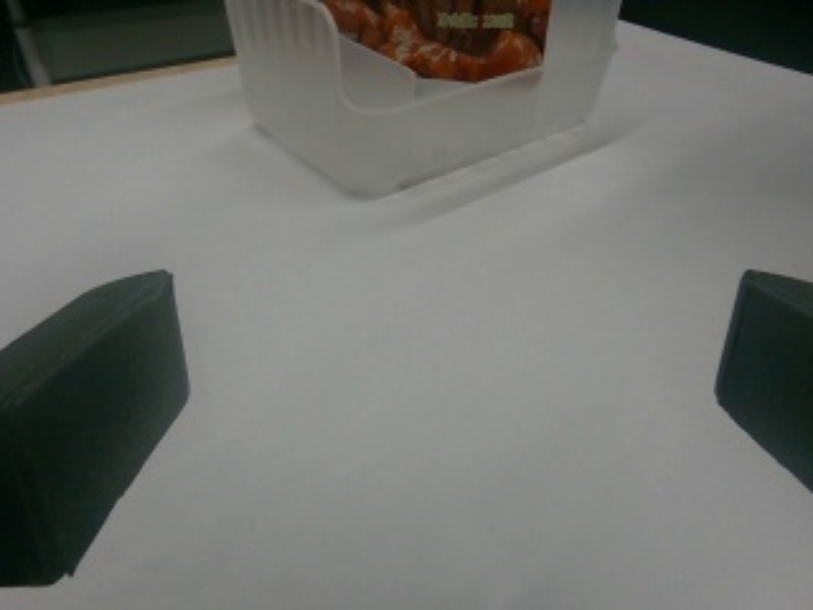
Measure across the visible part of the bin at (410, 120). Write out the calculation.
Actual size ≈ 23.4 cm
Edge pixels: (247, 97), (595, 97)
Size in pixels = 595 - 247 = 348 px
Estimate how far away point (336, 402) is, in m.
0.193
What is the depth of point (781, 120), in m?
0.440
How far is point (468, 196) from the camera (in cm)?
31.2
